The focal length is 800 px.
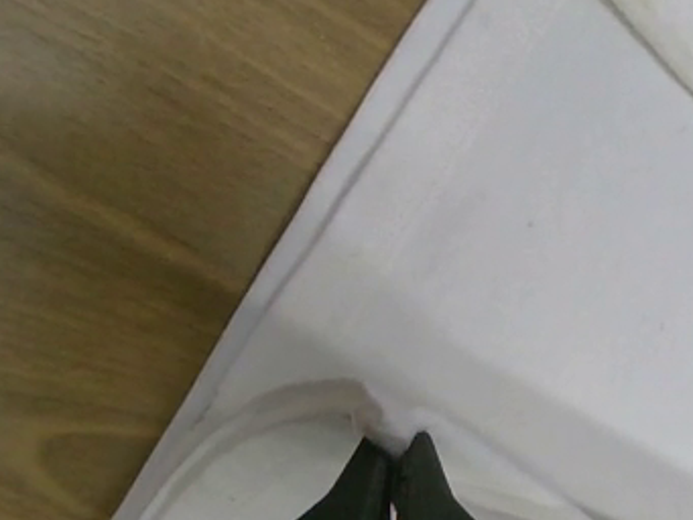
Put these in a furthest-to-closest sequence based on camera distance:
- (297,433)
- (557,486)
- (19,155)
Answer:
(557,486) → (297,433) → (19,155)

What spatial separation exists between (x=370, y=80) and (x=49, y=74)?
0.071m

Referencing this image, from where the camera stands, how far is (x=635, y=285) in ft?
0.740

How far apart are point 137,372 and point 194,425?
0.062 feet

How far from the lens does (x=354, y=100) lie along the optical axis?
7.82 inches

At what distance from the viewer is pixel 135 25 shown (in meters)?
0.184

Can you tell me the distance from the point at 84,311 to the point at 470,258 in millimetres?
96

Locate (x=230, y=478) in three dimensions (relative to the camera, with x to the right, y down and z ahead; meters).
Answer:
(-0.029, 0.056, 0.201)

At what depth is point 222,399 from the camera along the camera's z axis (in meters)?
0.198

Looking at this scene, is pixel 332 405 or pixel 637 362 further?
pixel 637 362

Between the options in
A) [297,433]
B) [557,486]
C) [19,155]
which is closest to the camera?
[19,155]

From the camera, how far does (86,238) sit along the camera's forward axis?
0.611ft

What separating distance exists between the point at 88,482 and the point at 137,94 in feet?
0.298

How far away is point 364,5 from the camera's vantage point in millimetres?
196

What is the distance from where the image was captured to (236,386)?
0.650 ft

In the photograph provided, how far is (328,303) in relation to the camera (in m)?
0.202

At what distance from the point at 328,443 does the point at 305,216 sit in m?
0.060

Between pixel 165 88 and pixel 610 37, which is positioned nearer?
pixel 165 88

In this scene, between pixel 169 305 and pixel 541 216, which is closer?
pixel 169 305

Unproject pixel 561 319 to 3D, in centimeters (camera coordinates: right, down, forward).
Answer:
(6.1, 1.7, 22.0)

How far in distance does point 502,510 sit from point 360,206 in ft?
0.323

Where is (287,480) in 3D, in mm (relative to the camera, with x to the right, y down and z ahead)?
(-15, 57, 205)

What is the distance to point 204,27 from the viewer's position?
0.188 metres
